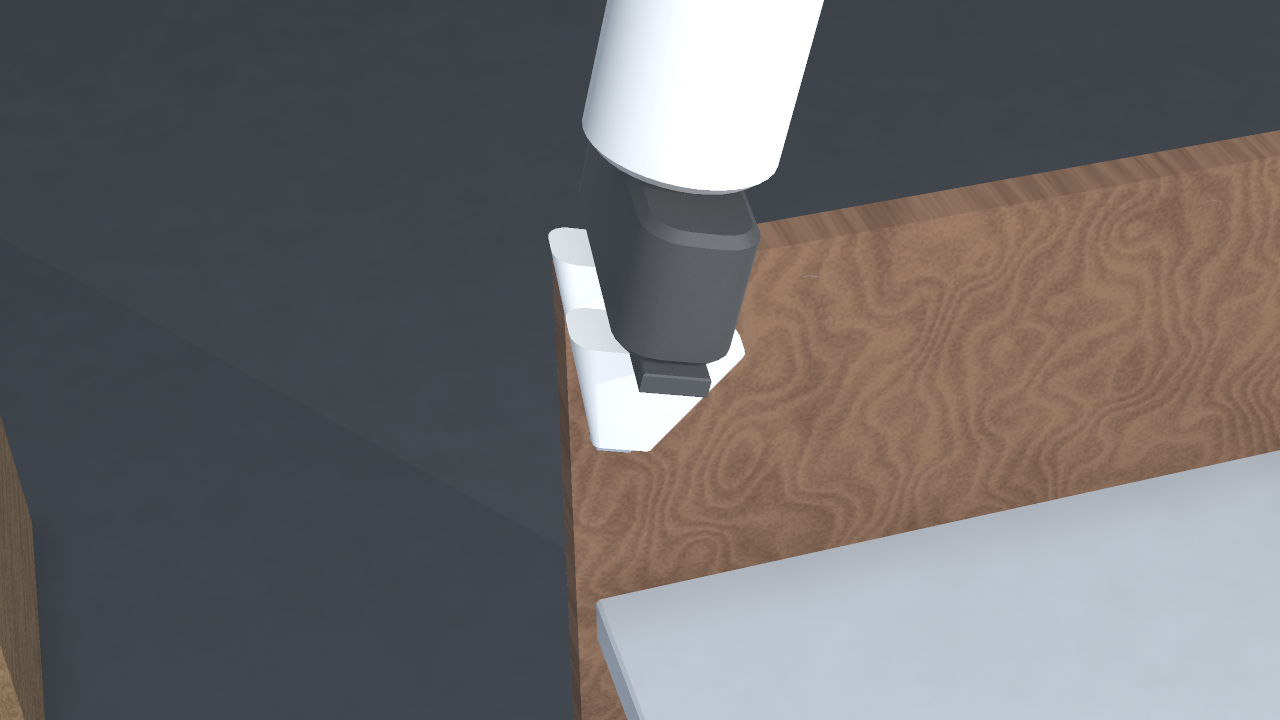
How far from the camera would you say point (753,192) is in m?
2.6 meters

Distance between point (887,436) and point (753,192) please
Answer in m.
1.7 meters

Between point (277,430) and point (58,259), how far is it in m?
0.5 meters

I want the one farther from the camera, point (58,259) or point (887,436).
Point (58,259)

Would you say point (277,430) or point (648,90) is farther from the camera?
Point (277,430)

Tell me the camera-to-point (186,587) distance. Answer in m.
2.0 meters

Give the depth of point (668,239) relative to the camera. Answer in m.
0.5 meters

